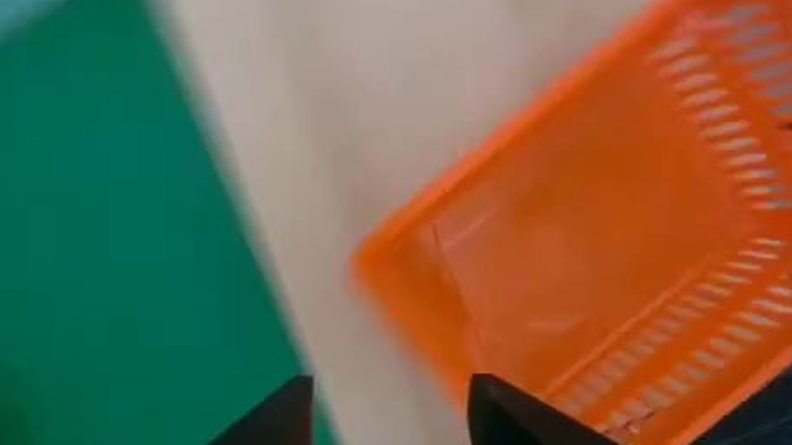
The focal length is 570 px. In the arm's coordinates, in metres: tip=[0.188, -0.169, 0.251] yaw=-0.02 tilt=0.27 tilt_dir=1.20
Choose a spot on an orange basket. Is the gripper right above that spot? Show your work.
Orange basket: pixel (641, 252)
Where the gripper would land: (339, 323)
Gap right in the image ≈ 0.113 m
Gap up in the image ≈ 0.025 m
Image right, in the arm's axes = (cos(yaw), sin(yaw)) = (cos(-0.02), sin(-0.02)) = (1.000, -0.020)
Image up, in the arm's axes = (-sin(yaw), cos(yaw)) = (0.020, 1.000)
Move = gap right × image right + gap up × image up = 0.113 × (1.000, -0.020) + 0.025 × (0.020, 1.000) = (0.114, 0.023) m
Target = tip + move = (0.188, -0.169) + (0.114, 0.023) = (0.302, -0.146) m
Distance to move = √(0.114² + 0.023²) = 0.116 m
Lined up (within 0.02 m)? 0.116 ≥ 0.02, so no
